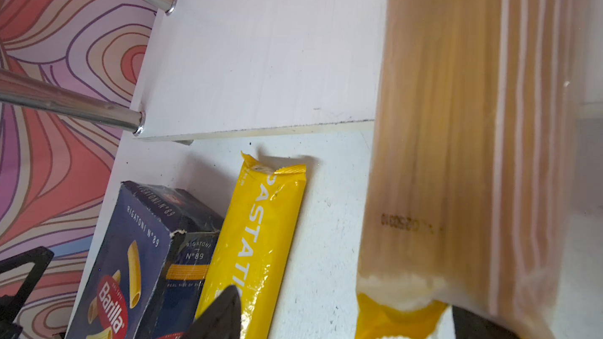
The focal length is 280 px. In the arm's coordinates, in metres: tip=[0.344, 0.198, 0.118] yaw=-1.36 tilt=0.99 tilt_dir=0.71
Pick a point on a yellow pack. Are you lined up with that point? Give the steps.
Yellow pack: pixel (252, 248)
Where the gripper would land, going straight down: (389, 287)
Error right in the picture: about -0.144 m
Error up in the picture: about 0.016 m
Picture right, in the arm's axes = (cos(yaw), sin(yaw)) = (cos(-1.36), sin(-1.36)) = (0.209, -0.978)
Picture up, in the arm's axes = (-sin(yaw), cos(yaw)) = (0.978, 0.209)
Move = error right * picture right + error up * picture up = -0.144 * (0.209, -0.978) + 0.016 * (0.978, 0.209) = (-0.014, 0.144) m
New position = tip + move = (0.344, 0.198) + (-0.014, 0.144) = (0.330, 0.342) m
Length of the move = sqrt((-0.014)^2 + 0.144^2) = 0.145 m
Lined up (within 0.02 m)? 0.145 >= 0.02, so no
